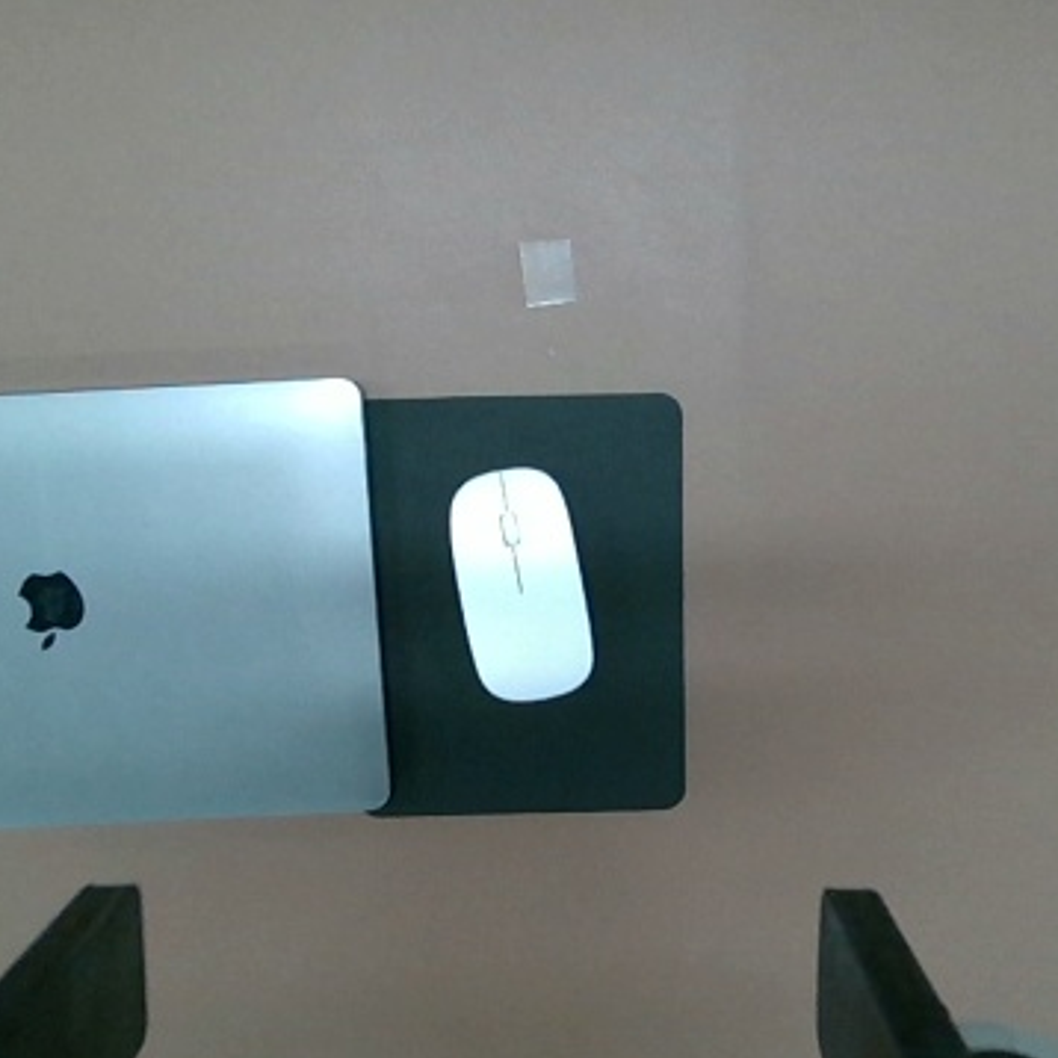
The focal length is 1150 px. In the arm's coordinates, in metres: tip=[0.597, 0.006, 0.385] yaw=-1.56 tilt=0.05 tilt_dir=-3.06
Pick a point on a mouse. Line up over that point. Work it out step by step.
Mouse: pixel (521, 586)
Spot straight below the gripper: (532, 505)
Error right in the picture: about -0.005 m
Error up in the picture: about -0.036 m
Picture right, in the arm's axes = (cos(yaw), sin(yaw)) = (cos(-1.56), sin(-1.56)) = (0.011, -1.000)
Picture up, in the arm's axes = (-sin(yaw), cos(yaw)) = (1.000, 0.011)
Move = error right * picture right + error up * picture up = -0.005 * (0.011, -1.000) + (-0.036) * (1.000, 0.011) = (-0.036, 0.005) m
Goal = tip + move = (0.597, 0.006) + (-0.036, 0.005) = (0.561, 0.011) m
Distance to move = sqrt((-0.036)^2 + 0.005^2) = 0.036 m
Already lined up (within 0.02 m)? 0.036 >= 0.02, so no
